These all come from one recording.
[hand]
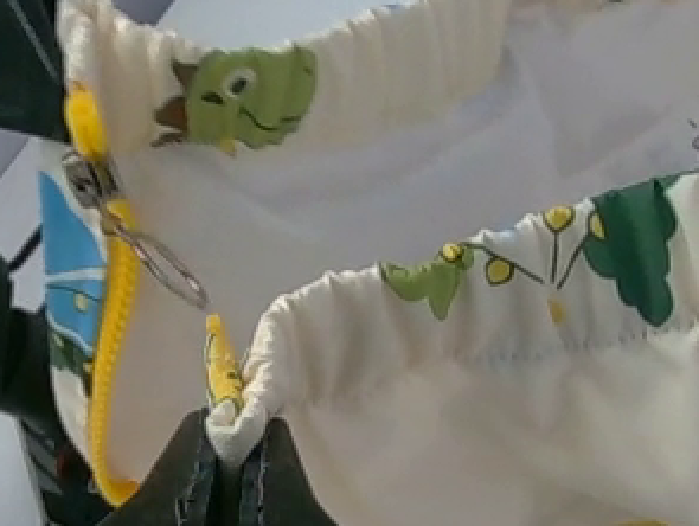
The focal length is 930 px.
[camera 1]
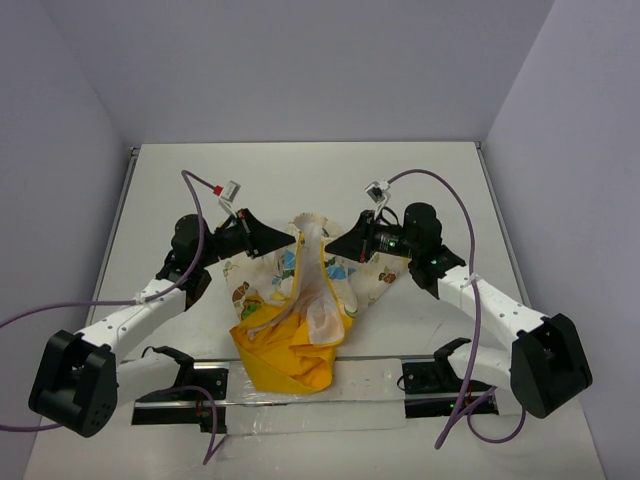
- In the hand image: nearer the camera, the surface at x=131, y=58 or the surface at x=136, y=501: the surface at x=136, y=501
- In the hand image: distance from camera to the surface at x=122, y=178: 0.18 m
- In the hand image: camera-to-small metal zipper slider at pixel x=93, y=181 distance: 0.18 m
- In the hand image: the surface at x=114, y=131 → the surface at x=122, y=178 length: 0.01 m
